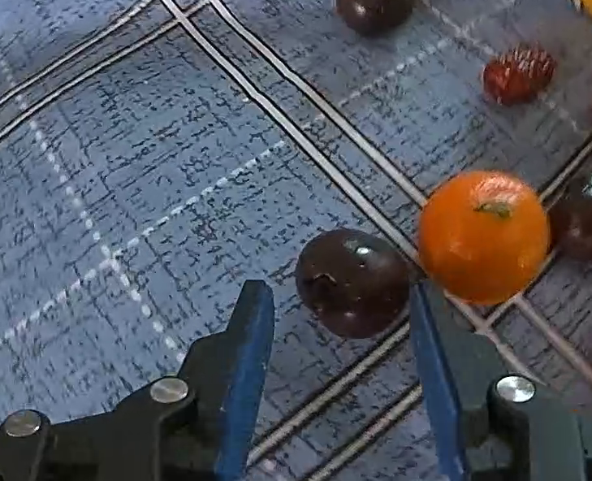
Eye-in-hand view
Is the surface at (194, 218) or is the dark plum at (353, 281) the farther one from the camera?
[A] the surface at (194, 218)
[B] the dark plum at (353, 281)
[A]

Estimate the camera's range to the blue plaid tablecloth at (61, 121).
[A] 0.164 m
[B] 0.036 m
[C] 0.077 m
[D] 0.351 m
[A]

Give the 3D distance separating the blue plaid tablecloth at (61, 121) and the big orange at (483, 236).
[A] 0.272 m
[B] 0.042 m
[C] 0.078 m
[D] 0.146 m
[D]

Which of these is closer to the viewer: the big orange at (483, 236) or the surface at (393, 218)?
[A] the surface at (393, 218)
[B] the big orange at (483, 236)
[B]

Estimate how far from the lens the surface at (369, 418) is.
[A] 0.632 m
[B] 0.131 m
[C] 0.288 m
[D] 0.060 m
[B]

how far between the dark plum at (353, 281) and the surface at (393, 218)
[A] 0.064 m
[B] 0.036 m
[B]

